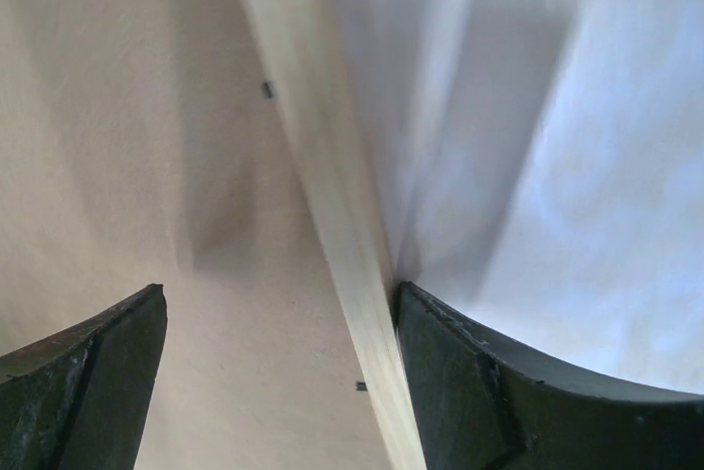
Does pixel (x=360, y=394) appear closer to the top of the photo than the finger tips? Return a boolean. False
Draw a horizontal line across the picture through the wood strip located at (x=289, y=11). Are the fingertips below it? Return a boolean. True
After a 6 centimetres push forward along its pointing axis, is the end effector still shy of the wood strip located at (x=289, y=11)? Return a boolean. False
